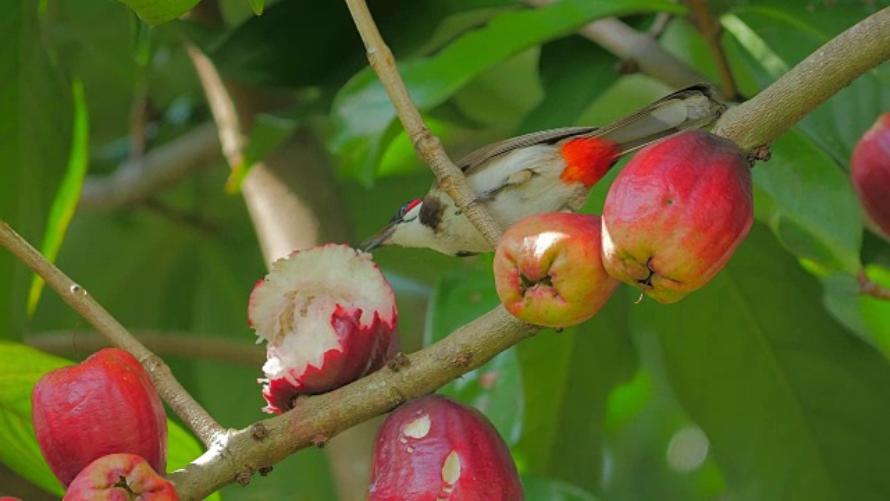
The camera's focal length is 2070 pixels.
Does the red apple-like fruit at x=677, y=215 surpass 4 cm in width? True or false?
True.
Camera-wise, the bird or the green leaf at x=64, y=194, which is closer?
bird
